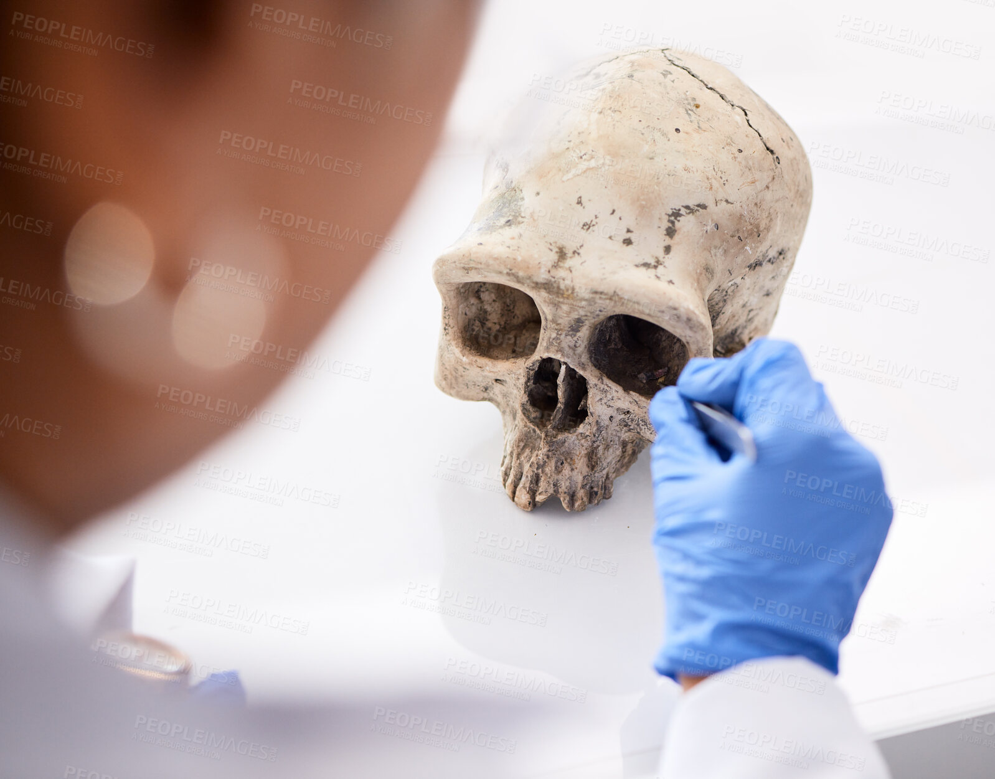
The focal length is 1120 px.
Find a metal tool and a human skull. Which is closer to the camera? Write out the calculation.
Metal tool: at (726, 430), depth ≈ 40.2 cm
Human skull: at (616, 259), depth ≈ 44.3 cm
Comparison: 40.2 < 44.3
Answer: metal tool
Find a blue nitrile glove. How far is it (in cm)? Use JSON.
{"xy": [760, 515], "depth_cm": 38.7}
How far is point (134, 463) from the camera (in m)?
0.57
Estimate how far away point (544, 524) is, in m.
0.52
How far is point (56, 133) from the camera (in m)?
0.59
